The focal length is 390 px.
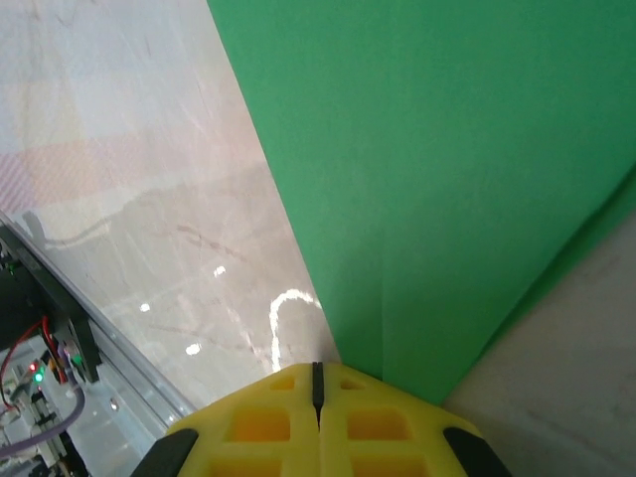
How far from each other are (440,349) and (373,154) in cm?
3.5

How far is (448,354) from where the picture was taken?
0.216ft

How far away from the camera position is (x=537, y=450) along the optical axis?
0.06 metres

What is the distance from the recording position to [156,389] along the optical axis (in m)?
0.20

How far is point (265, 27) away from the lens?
68 mm

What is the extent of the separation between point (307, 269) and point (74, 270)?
0.21 metres

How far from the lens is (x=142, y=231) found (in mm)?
141

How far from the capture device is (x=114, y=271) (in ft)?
0.59

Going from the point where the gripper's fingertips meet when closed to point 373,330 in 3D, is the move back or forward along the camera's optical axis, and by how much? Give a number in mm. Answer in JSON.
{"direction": "back", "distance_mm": 17}

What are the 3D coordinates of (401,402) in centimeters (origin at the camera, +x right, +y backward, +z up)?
(1.6, -7.1, -3.0)

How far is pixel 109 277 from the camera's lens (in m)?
0.19

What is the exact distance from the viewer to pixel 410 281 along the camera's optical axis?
66mm

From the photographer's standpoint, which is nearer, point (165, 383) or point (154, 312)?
point (154, 312)

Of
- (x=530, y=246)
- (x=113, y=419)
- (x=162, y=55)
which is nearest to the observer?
(x=530, y=246)

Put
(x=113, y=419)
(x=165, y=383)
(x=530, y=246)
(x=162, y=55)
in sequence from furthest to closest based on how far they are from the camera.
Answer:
(x=113, y=419)
(x=165, y=383)
(x=162, y=55)
(x=530, y=246)

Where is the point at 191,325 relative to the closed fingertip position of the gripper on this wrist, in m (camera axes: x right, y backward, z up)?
(-0.046, -0.048, 0.004)

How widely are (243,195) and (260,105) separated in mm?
23

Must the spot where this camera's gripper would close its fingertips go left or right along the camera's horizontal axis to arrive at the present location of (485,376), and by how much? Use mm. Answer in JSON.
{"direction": "right", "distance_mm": 27}

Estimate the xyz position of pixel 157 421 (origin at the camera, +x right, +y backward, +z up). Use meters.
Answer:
(-0.092, -0.230, -0.108)

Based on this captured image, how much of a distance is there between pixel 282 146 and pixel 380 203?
23mm

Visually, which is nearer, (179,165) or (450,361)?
(450,361)

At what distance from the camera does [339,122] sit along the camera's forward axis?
65mm

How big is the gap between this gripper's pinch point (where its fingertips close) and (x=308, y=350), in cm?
0.9

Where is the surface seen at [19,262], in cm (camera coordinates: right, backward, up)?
(-24.3, -31.9, -1.9)

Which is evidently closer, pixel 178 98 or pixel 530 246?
pixel 530 246

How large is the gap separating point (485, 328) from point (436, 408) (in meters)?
0.02

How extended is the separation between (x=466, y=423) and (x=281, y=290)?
1.90 inches
